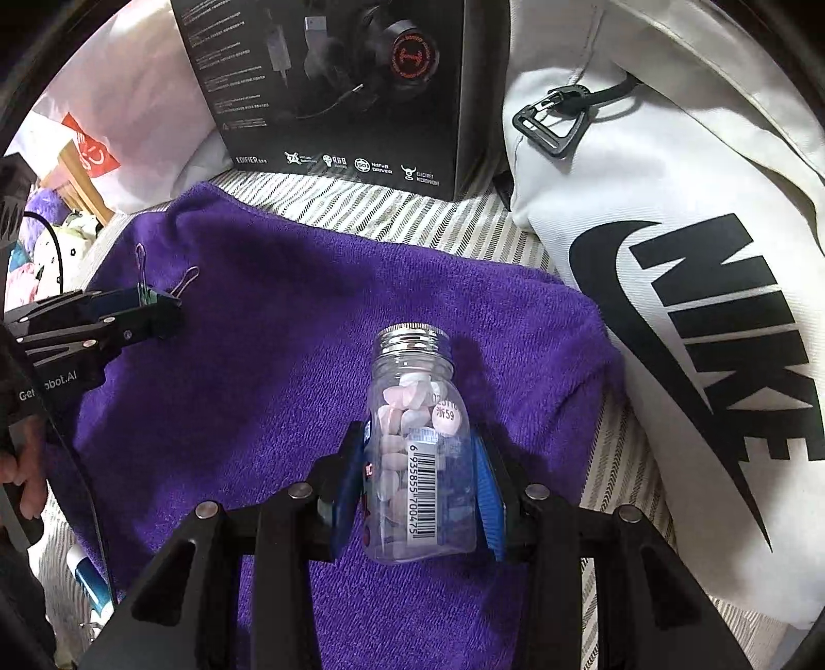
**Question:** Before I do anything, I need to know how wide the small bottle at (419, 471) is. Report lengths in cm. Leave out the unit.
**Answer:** 3.3

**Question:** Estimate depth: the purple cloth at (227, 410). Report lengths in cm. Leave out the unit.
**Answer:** 13.2

